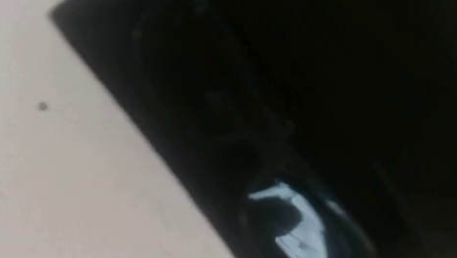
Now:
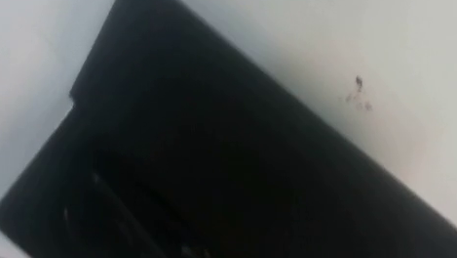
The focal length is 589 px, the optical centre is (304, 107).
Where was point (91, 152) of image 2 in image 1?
out of view
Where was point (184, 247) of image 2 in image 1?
[293, 118]
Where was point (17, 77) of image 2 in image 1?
out of view
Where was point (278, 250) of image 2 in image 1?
[408, 150]
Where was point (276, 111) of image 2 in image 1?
out of view
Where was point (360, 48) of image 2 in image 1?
out of view
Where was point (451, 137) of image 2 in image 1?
out of view
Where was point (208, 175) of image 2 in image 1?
[350, 43]
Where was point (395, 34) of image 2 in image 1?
out of view
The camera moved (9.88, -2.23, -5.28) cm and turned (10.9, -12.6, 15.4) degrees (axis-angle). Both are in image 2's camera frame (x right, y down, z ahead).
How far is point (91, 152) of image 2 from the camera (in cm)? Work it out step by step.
In image 1: out of view, so can't triangulate
Depth by eye ≈ 26.3 cm
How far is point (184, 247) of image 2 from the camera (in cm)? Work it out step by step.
In image 1: (293, 118)
Lens distortion: small
Without the rotation = (293, 118) rotated by (-10.9, 12.6, -15.4) degrees = (443, 217)
Disparity in x = 443 - 184 = 259 px
Pixels from centre = 443 - 304 = 139 px
Depth = (focal length × move right - pixels from centre × move ahead) / disparity = (589 × 9.88 - 139 × (-5.28)) / 259 = (5819.32 - (-733.92)) / 259 = 6553.24 / 259 = 25.3 cm
